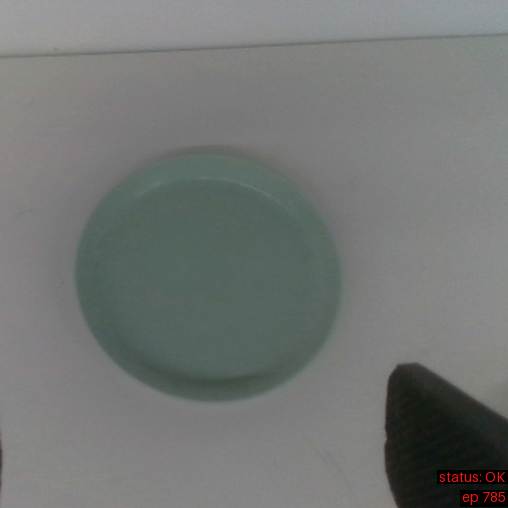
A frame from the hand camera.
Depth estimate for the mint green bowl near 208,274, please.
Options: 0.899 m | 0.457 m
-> 0.457 m
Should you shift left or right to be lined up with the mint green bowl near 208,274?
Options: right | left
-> right
